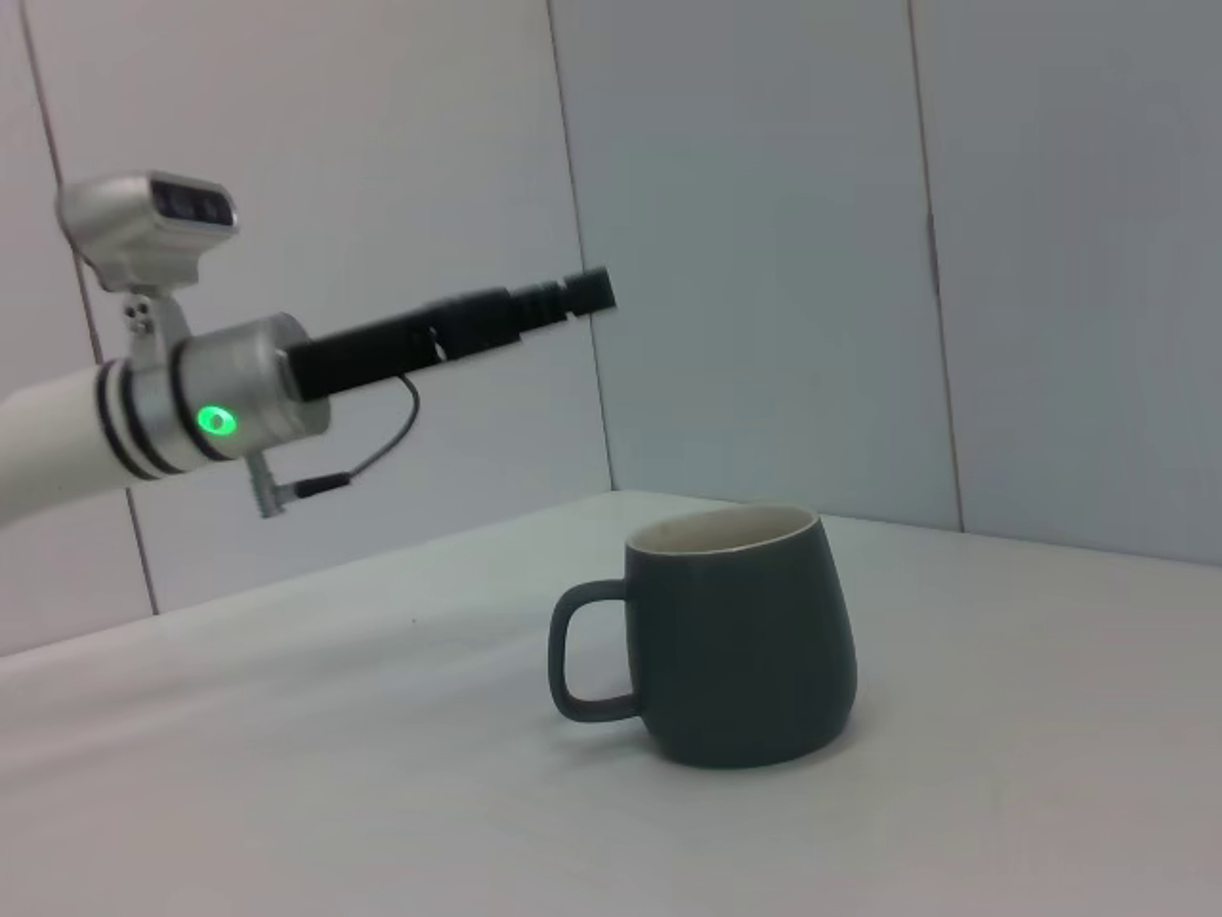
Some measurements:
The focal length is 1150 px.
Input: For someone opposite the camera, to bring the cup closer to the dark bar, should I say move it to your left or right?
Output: right
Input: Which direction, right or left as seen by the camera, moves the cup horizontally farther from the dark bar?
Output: right
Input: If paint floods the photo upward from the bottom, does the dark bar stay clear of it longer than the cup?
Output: yes
